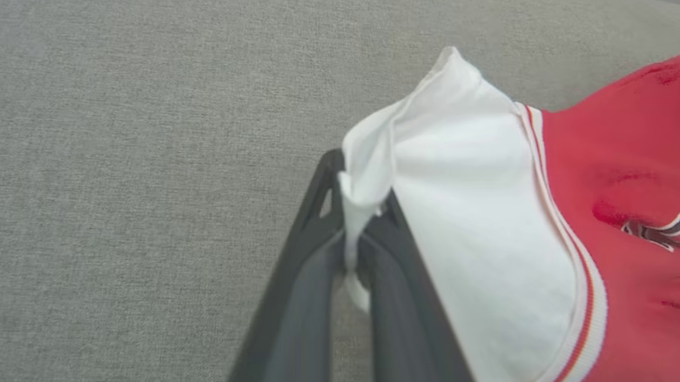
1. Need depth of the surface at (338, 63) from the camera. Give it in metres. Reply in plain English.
Depth: 0.293 m.
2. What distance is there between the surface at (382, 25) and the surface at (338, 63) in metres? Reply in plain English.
roughly 0.060 m
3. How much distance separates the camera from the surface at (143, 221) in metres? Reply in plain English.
I'd say 0.224 m.
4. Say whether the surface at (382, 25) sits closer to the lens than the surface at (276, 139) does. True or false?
False
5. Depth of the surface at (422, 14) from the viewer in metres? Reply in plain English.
That's 0.341 m.
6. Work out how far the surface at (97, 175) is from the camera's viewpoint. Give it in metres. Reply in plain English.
Depth: 0.229 m.
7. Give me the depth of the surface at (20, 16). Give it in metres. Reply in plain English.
Roughly 0.268 m from the viewpoint.
